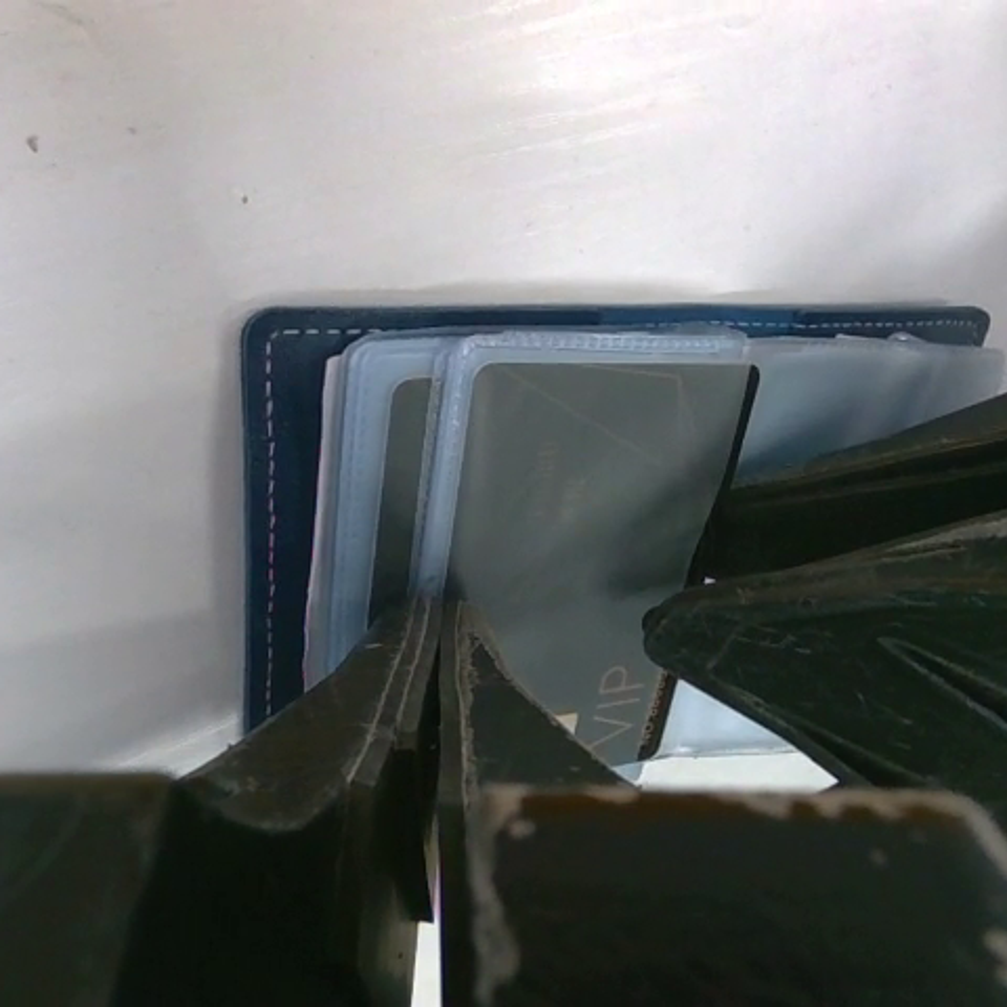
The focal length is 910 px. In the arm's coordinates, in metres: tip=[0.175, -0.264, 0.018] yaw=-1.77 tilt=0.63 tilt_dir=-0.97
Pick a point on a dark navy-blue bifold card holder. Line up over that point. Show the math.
Dark navy-blue bifold card holder: pixel (275, 525)
Where the gripper would land: (408, 577)
Gap right in the image ≈ -0.023 m
Gap up in the image ≈ 0.017 m
Image right, in the arm's axes = (cos(yaw), sin(yaw)) = (cos(-1.77), sin(-1.77)) = (-0.198, -0.980)
Image up, in the arm's axes = (-sin(yaw), cos(yaw)) = (0.980, -0.198)
Move = gap right × image right + gap up × image up = -0.023 × (-0.198, -0.980) + 0.017 × (0.980, -0.198) = (0.021, 0.019) m
Goal = tip + move = (0.175, -0.264) + (0.021, 0.019) = (0.196, -0.245) m
Length of the move = √(0.021² + 0.019²) = 0.028 m
Lined up before moving (within 0.02 m)? 0.028 ≥ 0.02, so no
